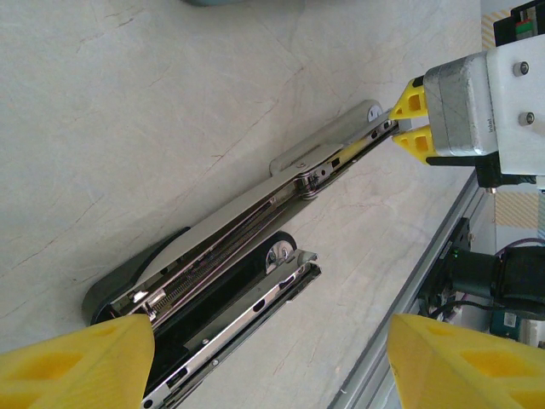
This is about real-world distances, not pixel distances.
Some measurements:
Based on this photo, what's the distance between point (136, 252) and point (280, 323)? Tell me briefly.
Answer: approx 128mm
quick check: point (508, 180) or point (239, 160) closer to cam? Tell me briefly.
Answer: Point (508, 180) is the nearer one.
Tell me how far into the scene point (230, 216) sits, measured from the camera. Tell me briefly.
Answer: It's about 175mm away.
distance point (198, 332) and point (230, 216)
Tell me briefly.
Answer: roughly 61mm
Looking at this photo, what's the depth of point (232, 336)? Tell me briefly.
Answer: Its depth is about 175mm.
Report the point-to-point distance between point (232, 336) and point (239, 160). Tell me briefly.
Answer: My estimate is 101mm.
